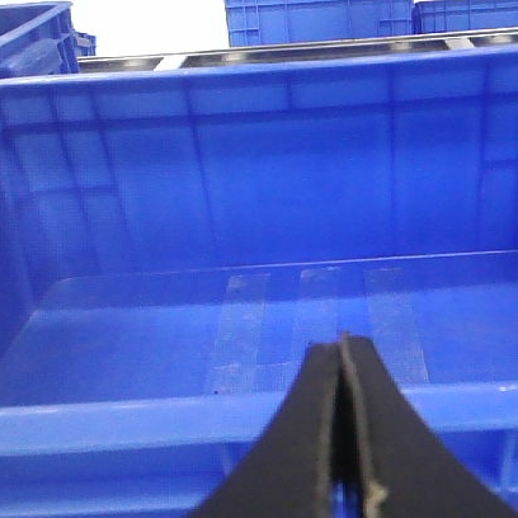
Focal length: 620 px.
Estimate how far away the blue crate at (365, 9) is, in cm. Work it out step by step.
Actual span ≈ 42.8 cm
Edges: (228, 20), (411, 7)
Apparent span = √((411 - 228)² + (20 - 7)²) = 183 px
Distance = focal length · actual span / apparent span = 620 · 42.8 / 183 = 145.0 cm
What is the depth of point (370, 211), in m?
0.471
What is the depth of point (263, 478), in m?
0.072
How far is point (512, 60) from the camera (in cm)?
41.9
